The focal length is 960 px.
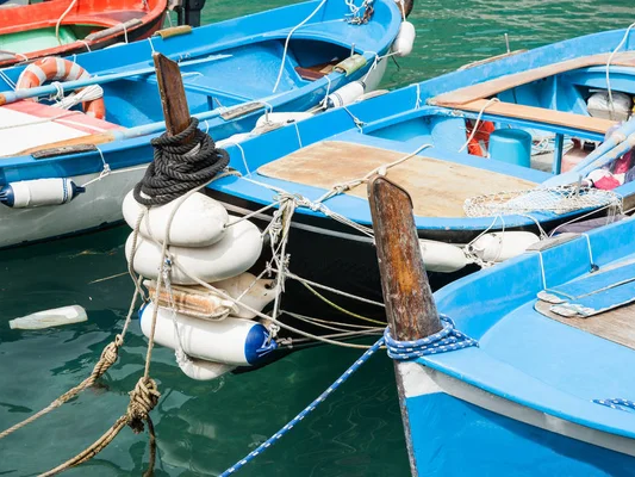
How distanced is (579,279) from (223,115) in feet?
12.4

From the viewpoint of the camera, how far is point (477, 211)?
5.15 meters

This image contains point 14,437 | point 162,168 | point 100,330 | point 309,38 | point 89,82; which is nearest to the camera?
point 162,168

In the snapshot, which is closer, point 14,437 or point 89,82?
point 14,437

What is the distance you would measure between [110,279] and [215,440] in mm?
2325

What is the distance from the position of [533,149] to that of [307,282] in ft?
10.7

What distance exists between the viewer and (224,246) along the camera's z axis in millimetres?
4739

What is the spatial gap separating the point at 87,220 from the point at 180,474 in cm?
294

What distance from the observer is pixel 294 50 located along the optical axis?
10.1m

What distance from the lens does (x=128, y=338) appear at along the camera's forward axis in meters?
6.74

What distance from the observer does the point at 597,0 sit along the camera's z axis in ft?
50.2

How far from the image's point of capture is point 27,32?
10.5 m

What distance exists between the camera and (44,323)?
6806mm

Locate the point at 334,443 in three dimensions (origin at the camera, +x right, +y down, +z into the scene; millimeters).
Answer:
(96, 1177, 5547)

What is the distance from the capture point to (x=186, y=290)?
4914mm

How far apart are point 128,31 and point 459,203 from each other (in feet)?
18.5

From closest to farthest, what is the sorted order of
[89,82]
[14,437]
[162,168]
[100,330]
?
[162,168], [14,437], [100,330], [89,82]

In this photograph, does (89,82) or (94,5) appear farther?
(94,5)

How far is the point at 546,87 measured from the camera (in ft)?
26.1

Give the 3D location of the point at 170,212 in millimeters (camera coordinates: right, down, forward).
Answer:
(-705, -123, 4629)

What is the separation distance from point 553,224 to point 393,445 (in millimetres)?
1529

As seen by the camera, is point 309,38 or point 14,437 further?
point 309,38

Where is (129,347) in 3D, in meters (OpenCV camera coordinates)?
(-1.29, 0.75, 6.61)
